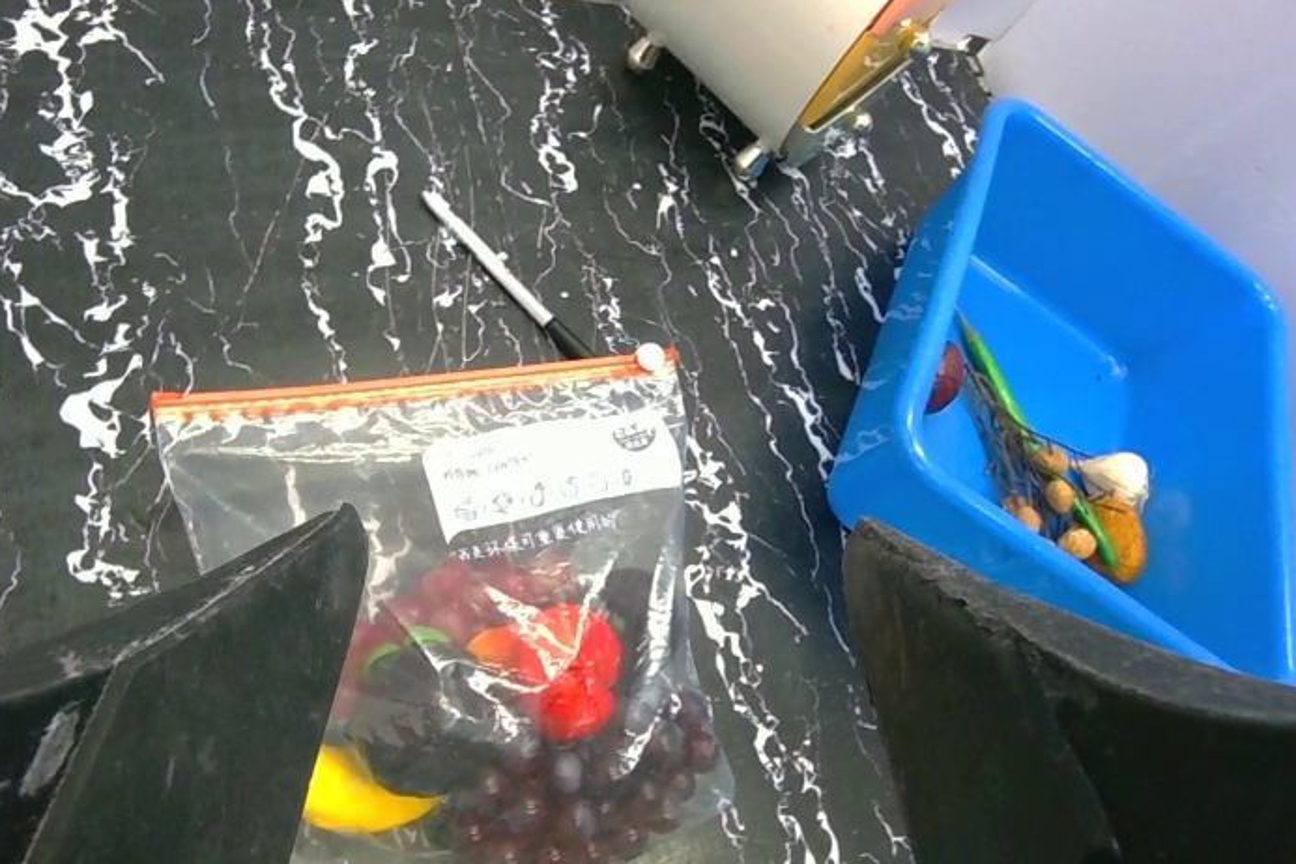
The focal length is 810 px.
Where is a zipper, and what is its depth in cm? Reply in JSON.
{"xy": [324, 397], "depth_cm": 39.4}
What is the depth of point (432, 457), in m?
0.392
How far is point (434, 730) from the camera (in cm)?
33.3
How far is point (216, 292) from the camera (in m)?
0.459
